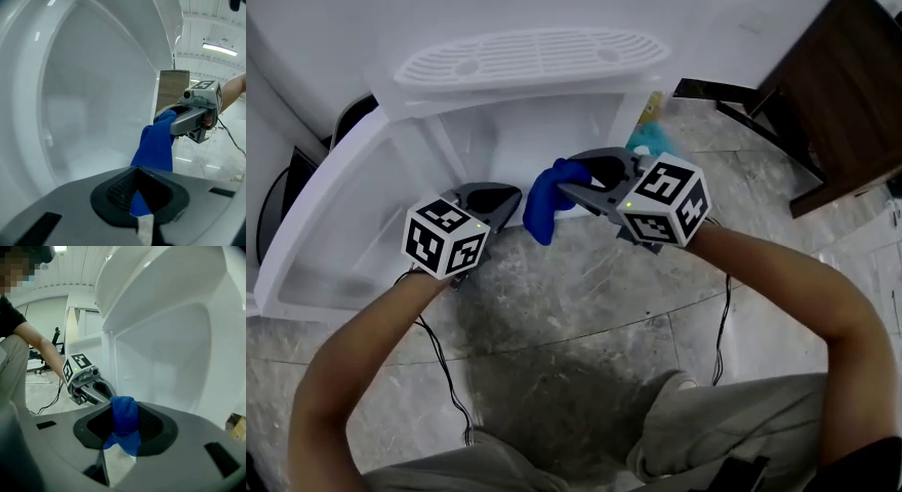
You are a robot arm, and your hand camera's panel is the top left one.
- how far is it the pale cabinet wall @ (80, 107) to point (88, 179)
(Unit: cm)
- Around 20.8cm.
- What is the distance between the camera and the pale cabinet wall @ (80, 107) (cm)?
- Around 22.7cm.
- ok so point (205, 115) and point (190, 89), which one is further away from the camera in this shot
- Point (190, 89).
